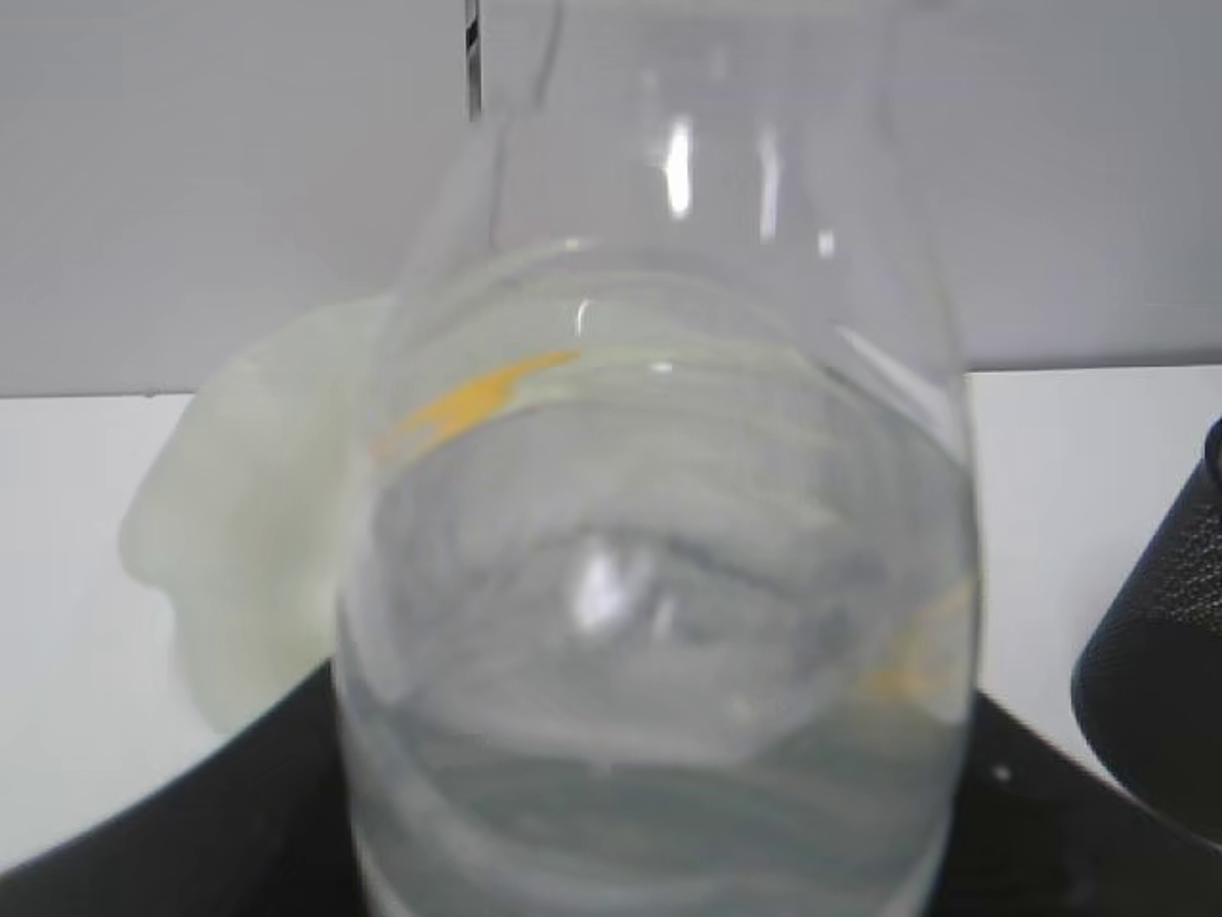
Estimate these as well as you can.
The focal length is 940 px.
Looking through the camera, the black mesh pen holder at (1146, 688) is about 264 millimeters away.
